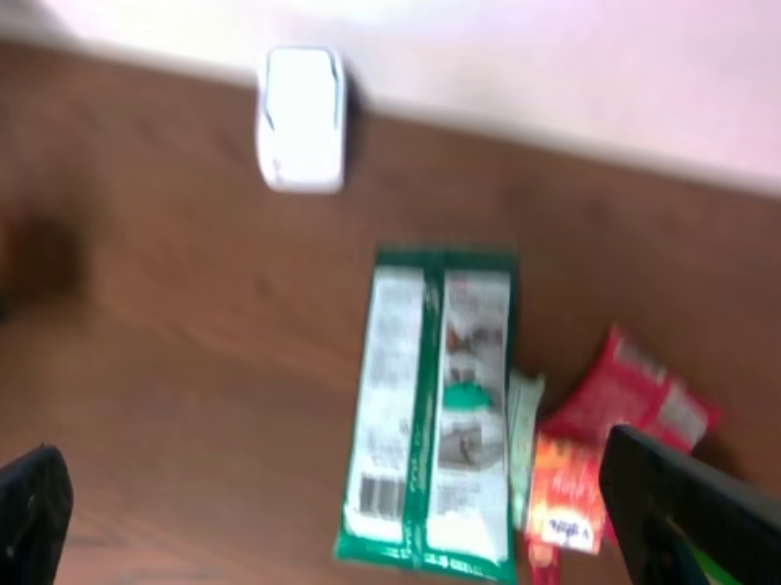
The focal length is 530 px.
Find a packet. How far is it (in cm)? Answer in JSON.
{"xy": [427, 519], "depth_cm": 41.5}
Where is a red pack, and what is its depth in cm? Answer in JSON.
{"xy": [632, 395], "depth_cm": 45.1}
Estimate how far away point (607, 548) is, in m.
0.426
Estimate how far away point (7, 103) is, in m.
0.671
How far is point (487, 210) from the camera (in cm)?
57.8
